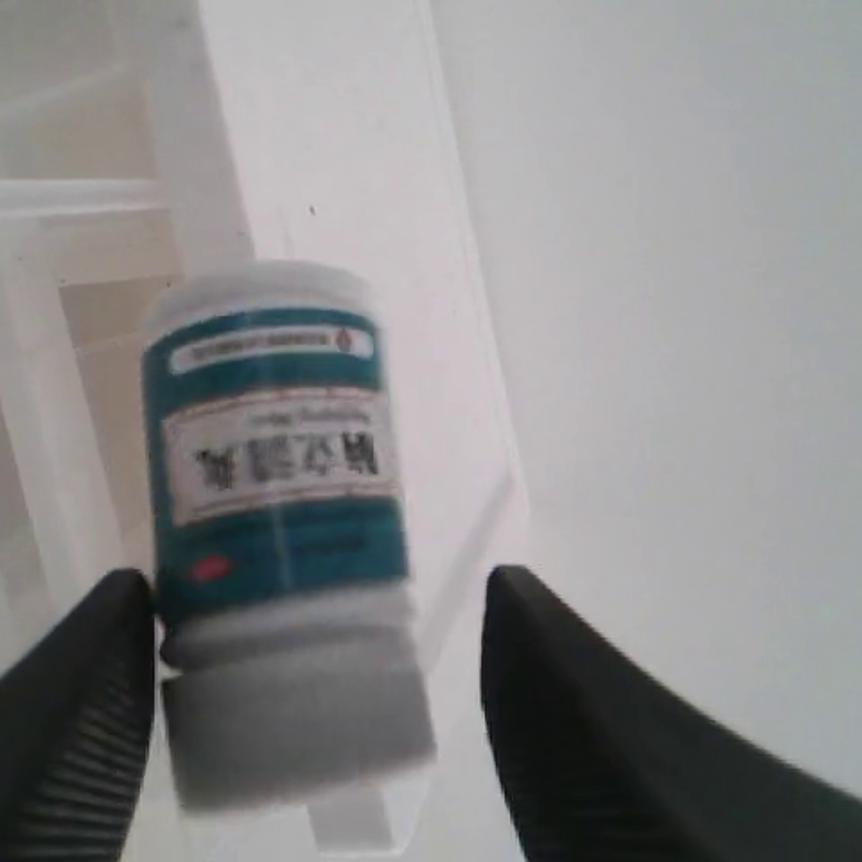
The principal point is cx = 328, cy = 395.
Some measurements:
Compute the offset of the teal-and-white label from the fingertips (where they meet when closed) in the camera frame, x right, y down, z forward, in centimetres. (-0.6, -2.5, -0.9)
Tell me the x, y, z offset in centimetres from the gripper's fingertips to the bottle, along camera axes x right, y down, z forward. (-0.5, -1.3, -1.2)
